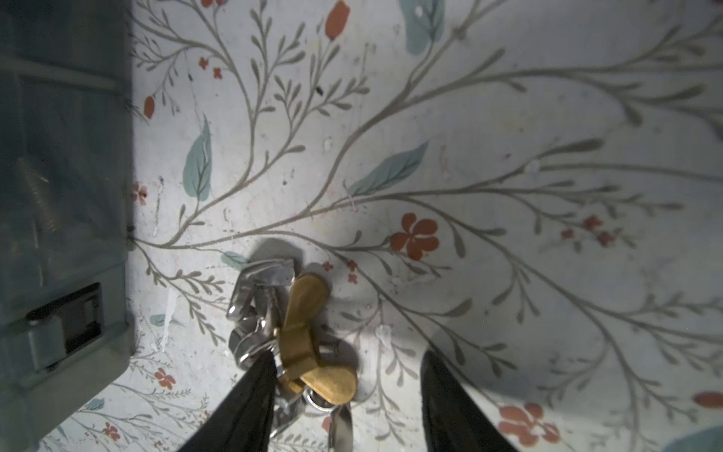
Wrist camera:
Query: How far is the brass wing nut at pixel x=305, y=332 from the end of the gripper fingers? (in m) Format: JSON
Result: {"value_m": 0.019}
